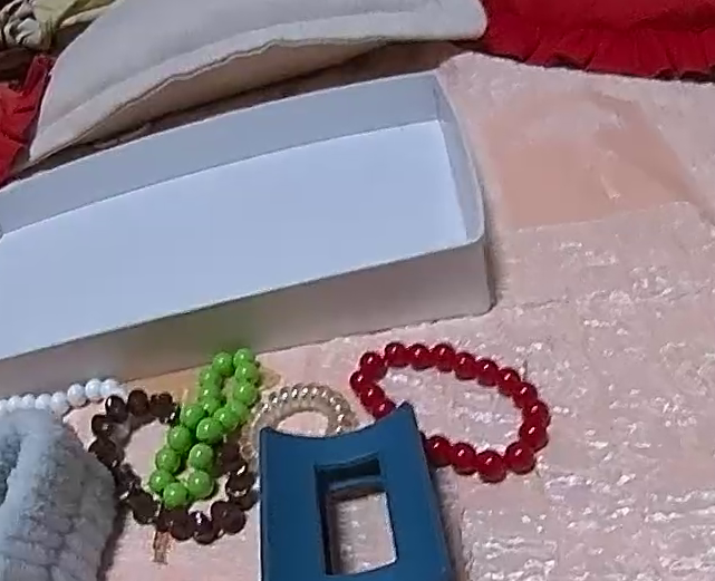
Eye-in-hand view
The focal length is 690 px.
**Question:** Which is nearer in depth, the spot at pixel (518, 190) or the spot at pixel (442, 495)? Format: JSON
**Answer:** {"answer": "spot at pixel (442, 495)"}

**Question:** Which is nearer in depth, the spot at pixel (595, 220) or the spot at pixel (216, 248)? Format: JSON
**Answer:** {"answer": "spot at pixel (595, 220)"}

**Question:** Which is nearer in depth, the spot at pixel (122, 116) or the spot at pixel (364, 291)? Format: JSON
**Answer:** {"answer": "spot at pixel (364, 291)"}

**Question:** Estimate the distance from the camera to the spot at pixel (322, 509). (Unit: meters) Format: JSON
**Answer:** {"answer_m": 0.191}

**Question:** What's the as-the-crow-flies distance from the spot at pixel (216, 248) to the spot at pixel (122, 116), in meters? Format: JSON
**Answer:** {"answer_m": 0.248}

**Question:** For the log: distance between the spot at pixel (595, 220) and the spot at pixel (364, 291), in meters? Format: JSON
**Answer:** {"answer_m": 0.117}

